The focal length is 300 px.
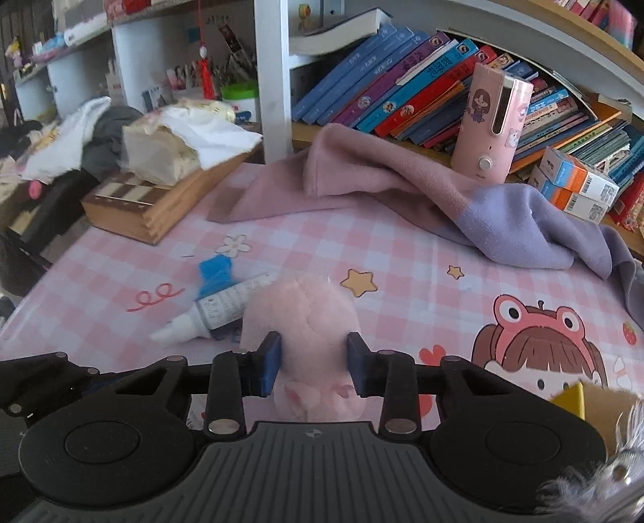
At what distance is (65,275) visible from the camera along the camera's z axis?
0.290 meters

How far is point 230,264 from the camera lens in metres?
0.276

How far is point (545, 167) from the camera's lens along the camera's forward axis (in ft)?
1.057

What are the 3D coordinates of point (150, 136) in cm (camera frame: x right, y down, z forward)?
(-17.5, -14.3, 27.1)

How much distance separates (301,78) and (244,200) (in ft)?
0.778

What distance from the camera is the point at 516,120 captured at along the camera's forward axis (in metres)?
0.273

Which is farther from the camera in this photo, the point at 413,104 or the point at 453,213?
the point at 413,104

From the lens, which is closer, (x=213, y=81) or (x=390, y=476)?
(x=390, y=476)

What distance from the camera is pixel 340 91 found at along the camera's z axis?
41.2 centimetres

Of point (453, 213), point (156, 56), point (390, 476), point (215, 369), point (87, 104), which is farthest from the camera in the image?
point (156, 56)

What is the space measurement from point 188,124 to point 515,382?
0.403 m

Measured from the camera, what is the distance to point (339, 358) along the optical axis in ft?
0.341

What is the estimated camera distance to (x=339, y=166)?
12.88 inches

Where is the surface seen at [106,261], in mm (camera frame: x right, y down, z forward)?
(-251, -7, 306)

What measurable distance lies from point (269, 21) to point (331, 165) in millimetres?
219

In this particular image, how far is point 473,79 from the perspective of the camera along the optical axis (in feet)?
0.924

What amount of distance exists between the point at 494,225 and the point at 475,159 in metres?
0.112

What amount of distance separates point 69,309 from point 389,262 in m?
0.362

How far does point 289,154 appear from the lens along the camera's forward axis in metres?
0.436

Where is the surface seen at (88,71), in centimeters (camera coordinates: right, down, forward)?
(-73.6, -65.1, 62.1)

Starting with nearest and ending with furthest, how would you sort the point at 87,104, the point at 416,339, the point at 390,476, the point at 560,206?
1. the point at 390,476
2. the point at 416,339
3. the point at 560,206
4. the point at 87,104

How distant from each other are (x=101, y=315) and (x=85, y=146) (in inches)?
14.52

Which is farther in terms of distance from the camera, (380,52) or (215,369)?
(380,52)
